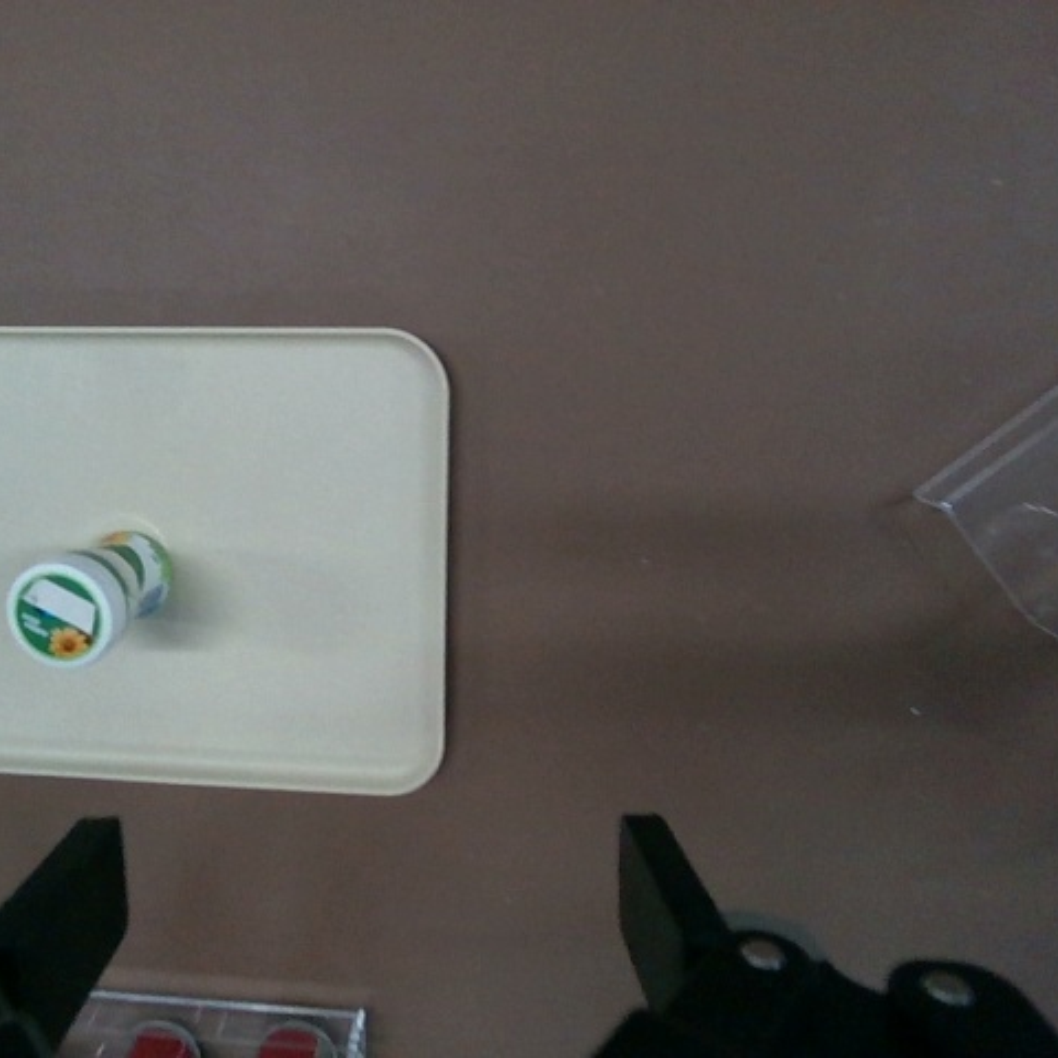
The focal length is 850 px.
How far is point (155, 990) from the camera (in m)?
0.56
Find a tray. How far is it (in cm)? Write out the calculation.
Pixel: (311, 483)
Endpoints: (111, 780), (113, 330)
Size in pixels = sqrt((113 - 111)**2 + (780 - 330)**2) = 450 px
Actual size ~ 27.2 cm
Distance = focal length * actual size / size in pixels = 850 * 27.2 / 450 = 51.4 cm
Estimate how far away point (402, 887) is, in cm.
52.7
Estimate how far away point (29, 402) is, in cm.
47.6
